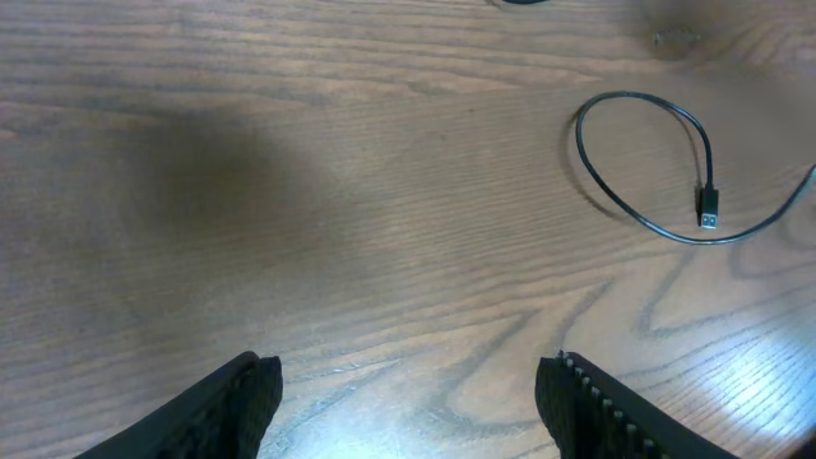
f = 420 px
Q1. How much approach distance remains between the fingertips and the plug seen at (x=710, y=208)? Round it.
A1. 12 in

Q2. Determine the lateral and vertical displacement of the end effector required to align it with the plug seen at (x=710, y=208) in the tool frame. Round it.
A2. 11 in right, 3 in down

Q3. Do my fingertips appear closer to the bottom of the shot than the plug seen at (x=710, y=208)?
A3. yes

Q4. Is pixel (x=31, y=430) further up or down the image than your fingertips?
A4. down

